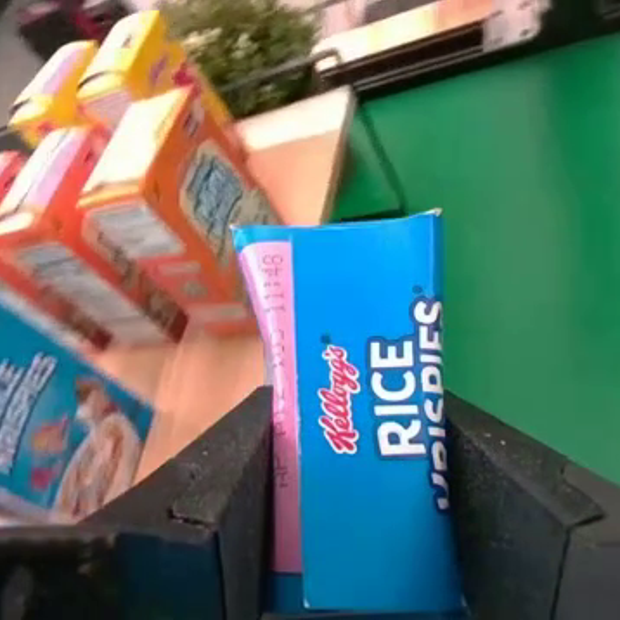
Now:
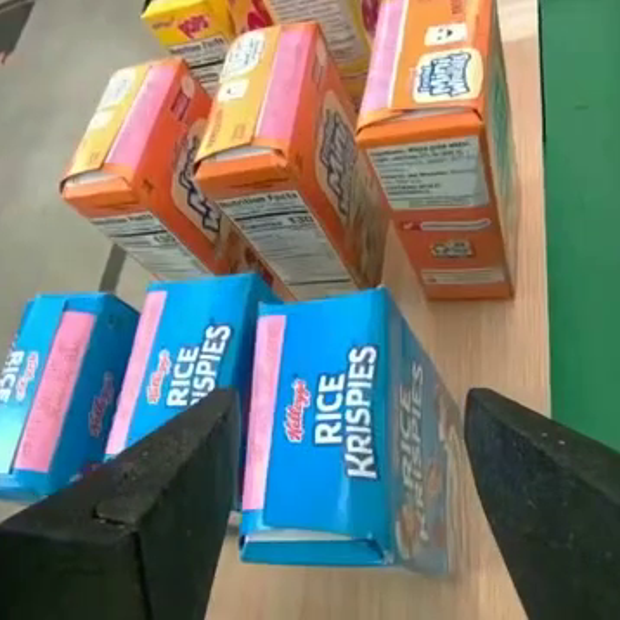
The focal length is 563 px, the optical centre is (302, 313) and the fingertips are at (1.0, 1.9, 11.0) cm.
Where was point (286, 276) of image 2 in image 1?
[98, 313]
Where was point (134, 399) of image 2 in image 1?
out of view
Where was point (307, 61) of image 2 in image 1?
[80, 151]
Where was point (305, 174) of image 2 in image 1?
[66, 230]
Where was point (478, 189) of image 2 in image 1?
[172, 240]
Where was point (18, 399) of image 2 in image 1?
out of view
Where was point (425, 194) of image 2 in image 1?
[142, 245]
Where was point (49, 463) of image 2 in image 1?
out of view
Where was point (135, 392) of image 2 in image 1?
out of view
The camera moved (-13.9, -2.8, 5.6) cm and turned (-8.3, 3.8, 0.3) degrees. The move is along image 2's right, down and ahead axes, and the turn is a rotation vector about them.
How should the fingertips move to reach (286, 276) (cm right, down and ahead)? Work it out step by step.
Same point in image 1: (98, 313)
Lens distortion: small
With the camera's turn undone = (98, 313) rotated by (8.3, -3.8, -0.3) degrees = (52, 231)
Parallax in x = 52 - 286 = -234 px
Pixels from centre = 52 - 302 = -250 px
Depth = (focal length * move right - pixels from centre * move ahead) / parallax = (563 * (-13.9) - (-250) * 5.6) / (-234) = (-7825.7 - (-1400)) / (-234) = -6425.7 / (-234) = 27.5 cm
Right of the camera = (x - centre x) * depth / focal length = (286 - 302) * 27.5 / 563 = -0.8 cm
Down from the camera = (y - centre y) * depth / focal length = (276 - 313) * 27.5 / 563 = -1.8 cm
From the fingertips = (right, down, depth) - fingertips = (-0.8, -1.8, 27.5) - (1.0, 1.9, 11.0) = (-1.8, -3.7, 16.5) cm
Would closing now pinch that exact spot? no
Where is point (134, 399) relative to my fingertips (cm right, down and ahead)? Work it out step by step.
Same point in image 1: out of view, so can't triangulate
Depth by eye: about 16.6 cm
Right of the camera = (x - centre x) * depth / focal length = (134 - 302) * 16.6 / 563 = -5.0 cm
Down from the camera = (y - centre y) * depth / focal length = (399 - 313) * 16.6 / 563 = 2.5 cm
From the fingertips = (right, down, depth) - fingertips = (-5.0, 2.5, 16.6) - (1.0, 1.9, 11.0) = (-6.0, 0.6, 5.6) cm
Would closing now pinch that exact spot? no
